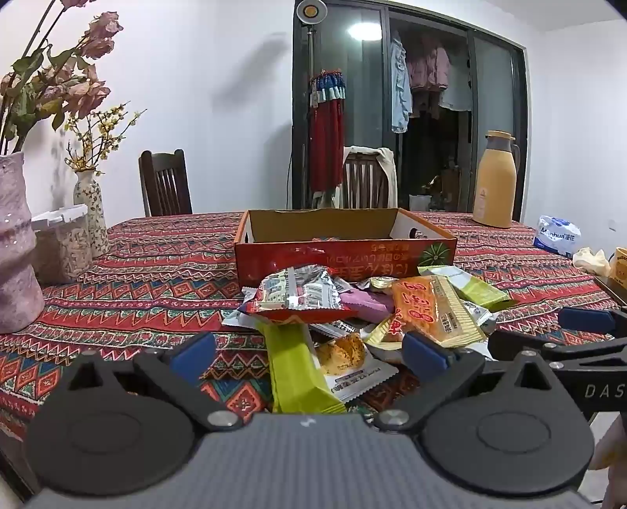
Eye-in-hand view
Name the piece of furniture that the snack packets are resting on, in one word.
Table
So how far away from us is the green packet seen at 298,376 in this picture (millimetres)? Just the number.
207
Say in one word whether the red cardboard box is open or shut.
Open
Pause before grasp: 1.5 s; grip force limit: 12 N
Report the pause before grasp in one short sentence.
The pause before grasp is 1.5 s.
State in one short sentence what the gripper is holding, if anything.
The gripper isn't holding anything.
